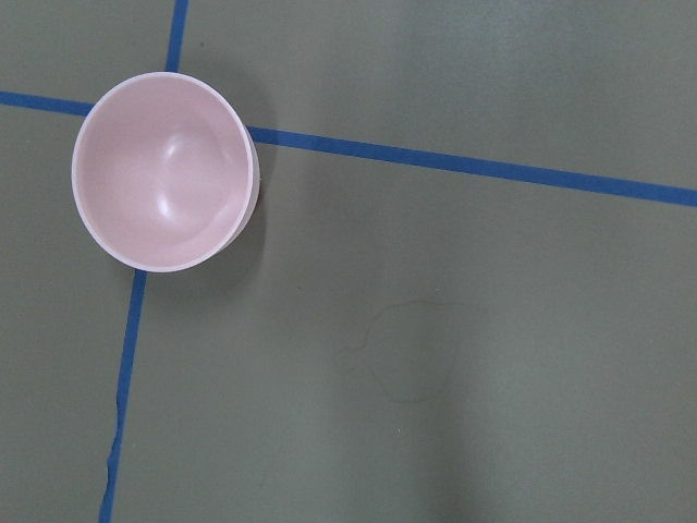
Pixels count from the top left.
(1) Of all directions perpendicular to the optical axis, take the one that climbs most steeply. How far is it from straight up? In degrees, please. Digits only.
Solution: 80
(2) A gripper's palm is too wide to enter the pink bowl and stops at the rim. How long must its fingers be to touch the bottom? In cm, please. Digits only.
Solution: 5.3
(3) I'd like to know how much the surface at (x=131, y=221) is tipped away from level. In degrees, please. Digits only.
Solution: 63
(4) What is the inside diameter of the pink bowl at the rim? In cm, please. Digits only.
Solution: 11.4
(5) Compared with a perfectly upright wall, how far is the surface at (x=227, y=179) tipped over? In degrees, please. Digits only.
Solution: 81
